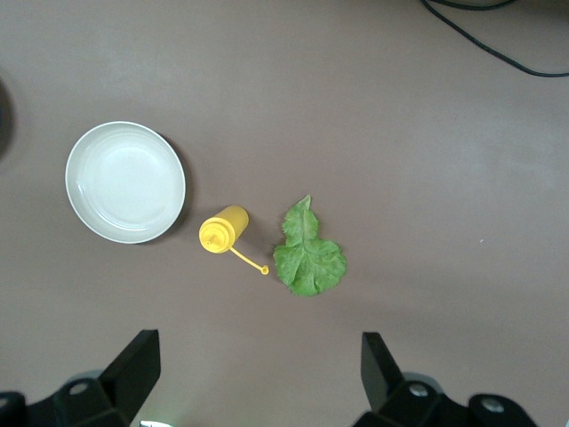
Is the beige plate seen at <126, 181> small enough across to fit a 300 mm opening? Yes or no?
Yes
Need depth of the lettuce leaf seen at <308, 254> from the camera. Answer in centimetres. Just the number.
57.5
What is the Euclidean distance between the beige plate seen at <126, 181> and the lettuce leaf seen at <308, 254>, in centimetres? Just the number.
32.8
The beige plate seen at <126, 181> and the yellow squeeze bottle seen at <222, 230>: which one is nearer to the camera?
yellow squeeze bottle
